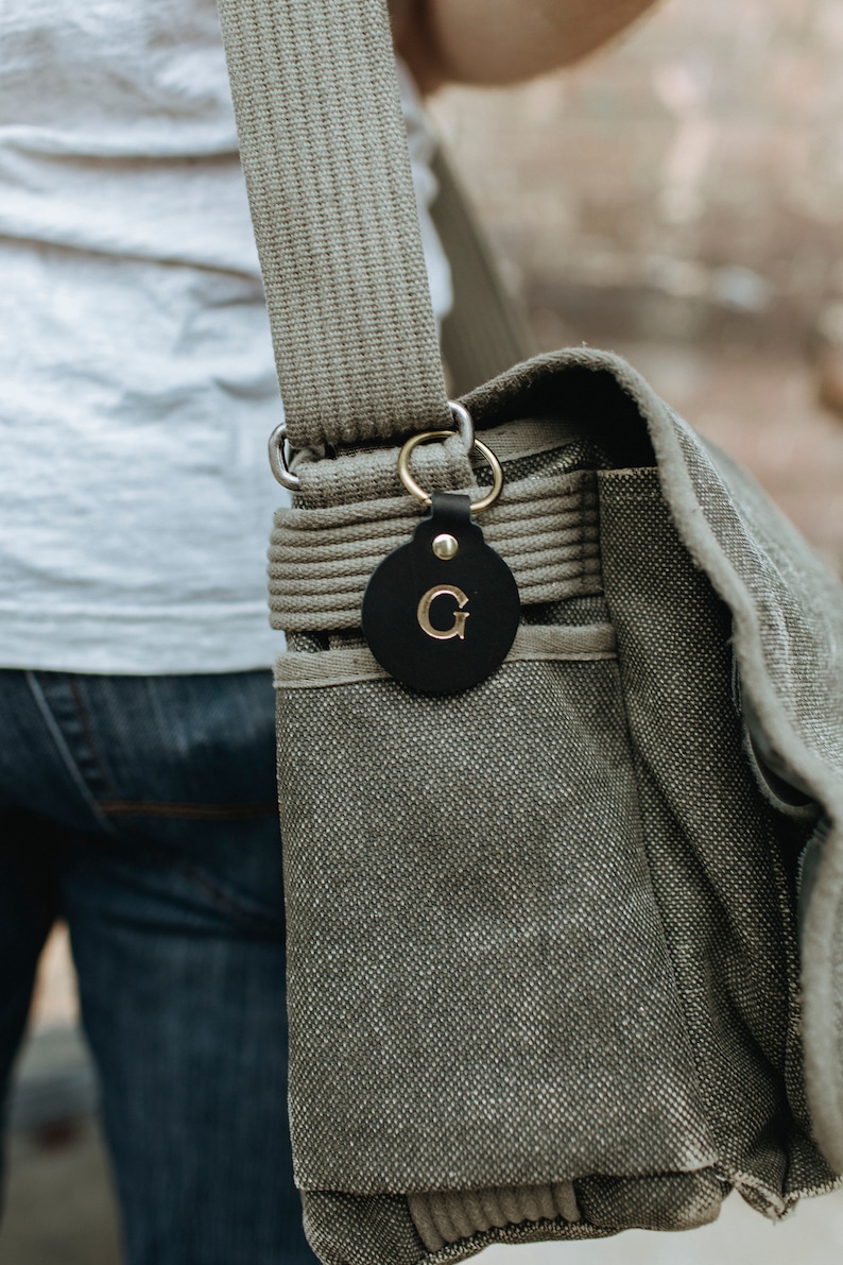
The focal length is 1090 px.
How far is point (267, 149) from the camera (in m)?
0.33
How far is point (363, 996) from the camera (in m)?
0.32
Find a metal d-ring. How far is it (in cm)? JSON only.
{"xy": [462, 428], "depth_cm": 32.9}
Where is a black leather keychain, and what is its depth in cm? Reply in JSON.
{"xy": [443, 596], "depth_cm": 32.0}
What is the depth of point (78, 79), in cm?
37.4
